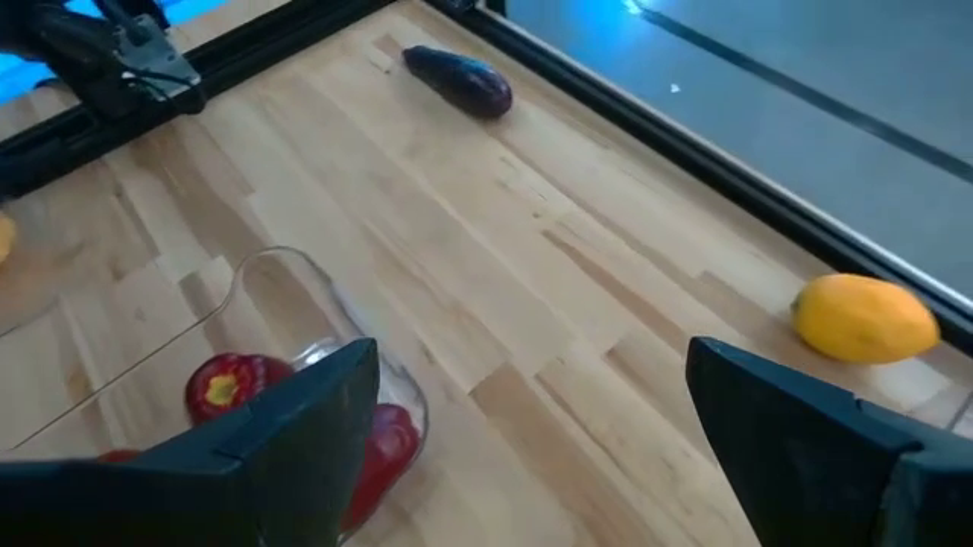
Question: Ignoring left-right and up-down, how far ahead of the fingers along the gripper's axis is the loose lemon? Tell me briefly.
Answer: 18 cm forward.

Question: Ignoring left-right and up-down, how far ahead of the fingers along the gripper's axis is the eggplant? Tell me briefly.
Answer: 44 cm forward.

Question: Where does the loose lemon sit, left or right, with respect to the gripper? Tell me briefly.
Answer: Going by the photo, right.

Question: Which direction and how far sideways to align the fingertips with the eggplant? Tell me briefly.
Answer: 5 cm left, approximately.

Question: Per the end effector's camera, does it need to go up or down to point at the eggplant? Tell me briefly.
Answer: Direction: up.

